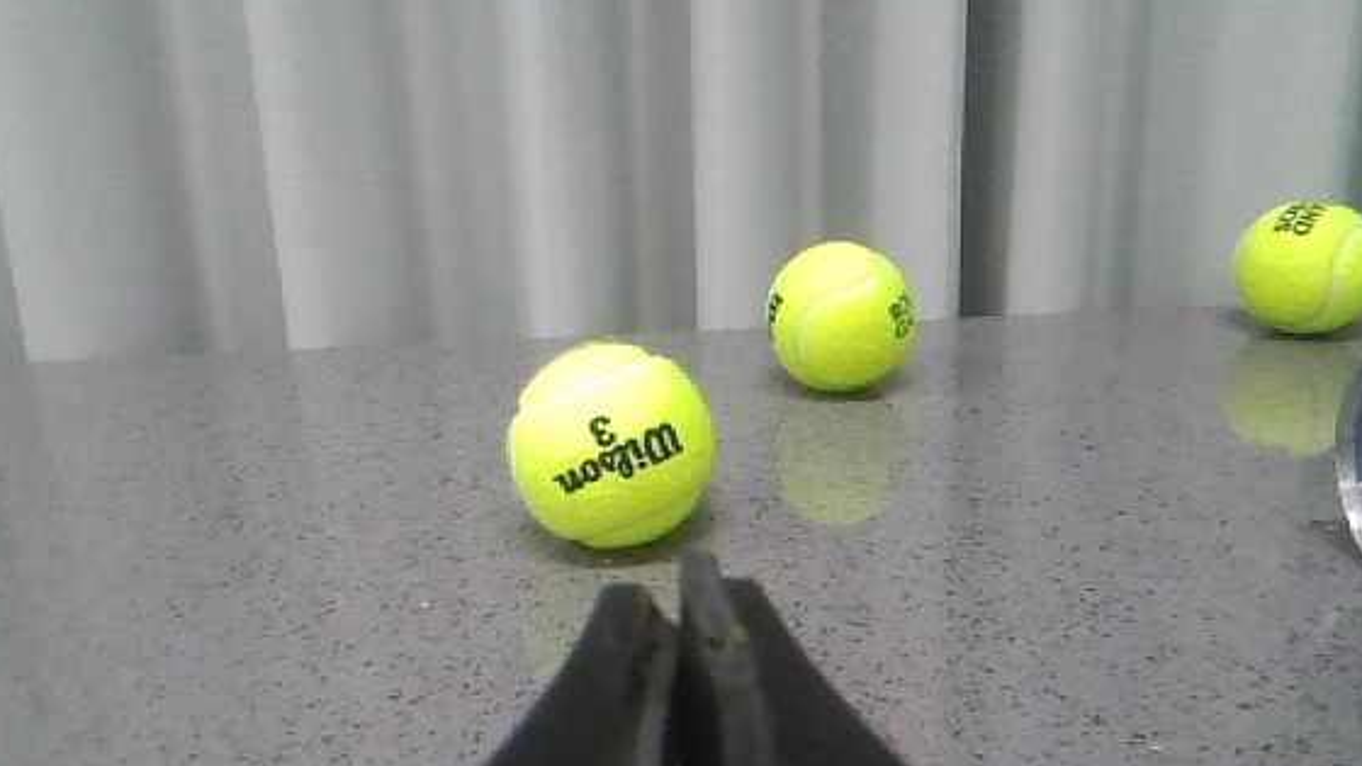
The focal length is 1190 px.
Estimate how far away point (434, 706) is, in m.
0.31
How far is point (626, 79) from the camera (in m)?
0.65
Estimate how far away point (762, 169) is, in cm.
65.0
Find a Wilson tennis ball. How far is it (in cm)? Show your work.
Location: (1312, 261)
Opposite edges: (1281, 207), (1340, 327)
Size in pixels = √((1340 − 1281)² + (327 − 207)²) = 134 px
True size ≈ 6.5 cm
Distance = focal length × true size / size in pixels = 1190 × 6.5 / 134 = 57.7 cm
